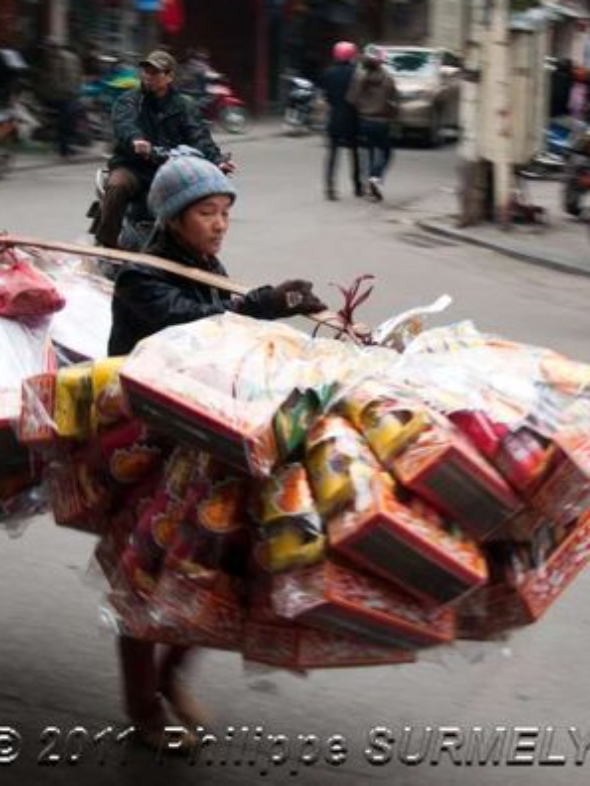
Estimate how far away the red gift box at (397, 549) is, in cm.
295.5
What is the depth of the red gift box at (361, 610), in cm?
301.0
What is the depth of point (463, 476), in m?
2.986
